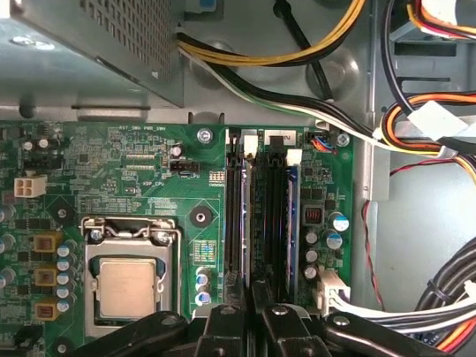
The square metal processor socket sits 18.3 centimeters from the camera.
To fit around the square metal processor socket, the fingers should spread 3.0 centimeters.
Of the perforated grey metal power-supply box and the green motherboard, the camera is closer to the perforated grey metal power-supply box.
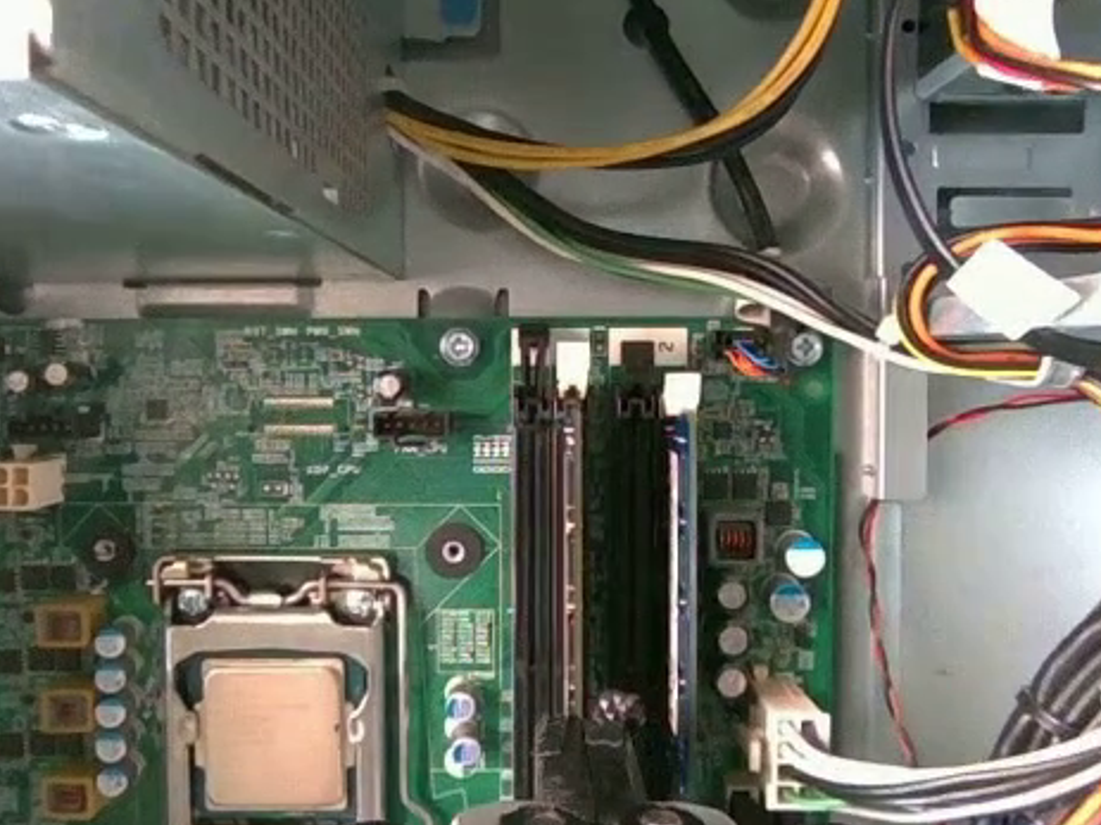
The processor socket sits 19.6 centimeters from the camera.
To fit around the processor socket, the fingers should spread 3.1 centimeters.
